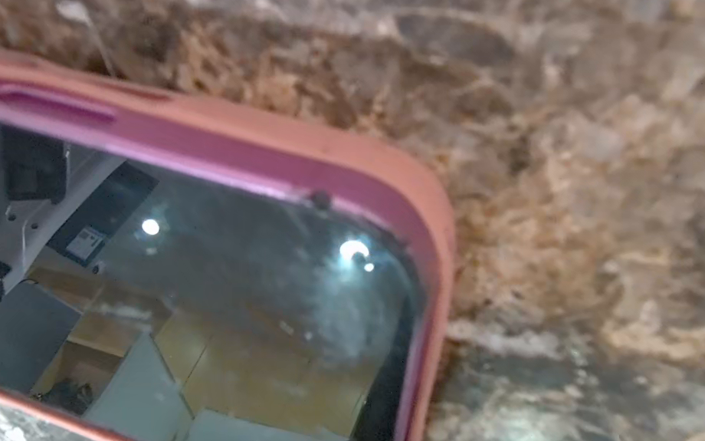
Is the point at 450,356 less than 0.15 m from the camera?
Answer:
yes
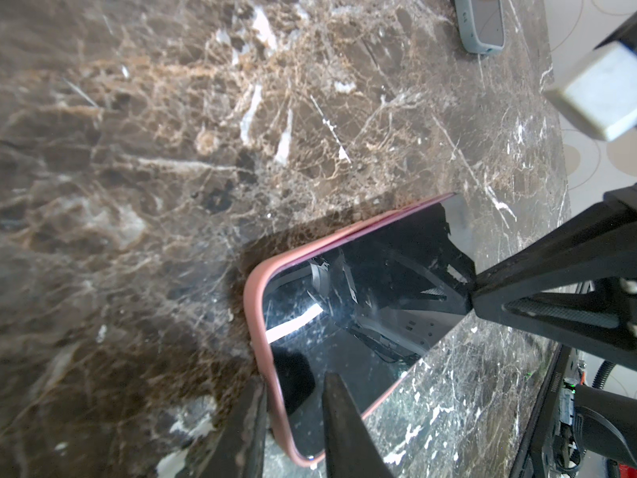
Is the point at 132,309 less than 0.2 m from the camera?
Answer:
yes
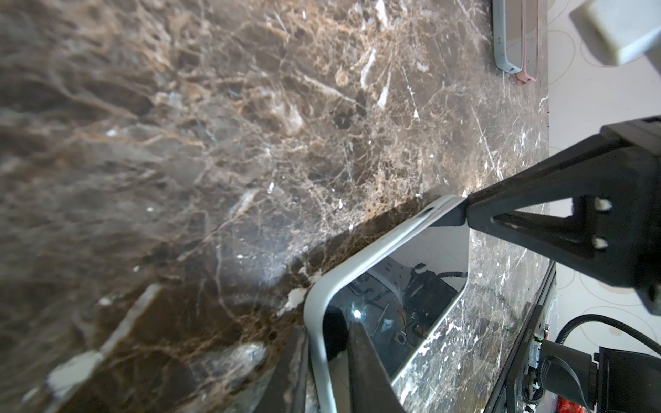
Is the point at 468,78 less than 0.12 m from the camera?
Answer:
no
